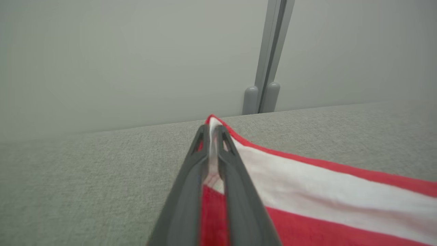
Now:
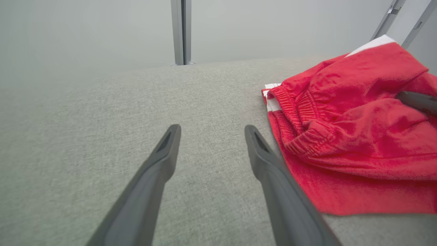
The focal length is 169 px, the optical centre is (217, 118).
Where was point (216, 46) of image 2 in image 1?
[313, 65]
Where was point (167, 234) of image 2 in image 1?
out of view
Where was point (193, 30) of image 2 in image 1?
[289, 45]
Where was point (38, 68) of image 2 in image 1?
[103, 88]
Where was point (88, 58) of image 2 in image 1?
[158, 79]
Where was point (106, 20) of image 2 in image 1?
[184, 34]
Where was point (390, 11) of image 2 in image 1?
out of view
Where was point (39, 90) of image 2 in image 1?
[94, 193]
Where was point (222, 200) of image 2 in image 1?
out of view
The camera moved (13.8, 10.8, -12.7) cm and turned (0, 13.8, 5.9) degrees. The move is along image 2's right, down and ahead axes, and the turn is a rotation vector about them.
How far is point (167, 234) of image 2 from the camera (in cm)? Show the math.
Match in image 1: out of view, so can't triangulate
Depth ~ 10.9 cm
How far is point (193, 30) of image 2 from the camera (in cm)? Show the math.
Match in image 1: (289, 45)
Lens distortion: small
With the camera's turn undone = (289, 45) rotated by (0, -13.8, -5.9) degrees = (237, 45)
Shift in x = 237 - 193 = 44 px
Pixels from centre = 237 - 217 = 20 px
Depth = (focal length * move right - pixels from centre * move ahead) / shift = (169 * 13.8 - 20 * (-12.7)) / 44 = (2332.2 - (-254)) / 44 = 2586.2 / 44 = 58.8 cm
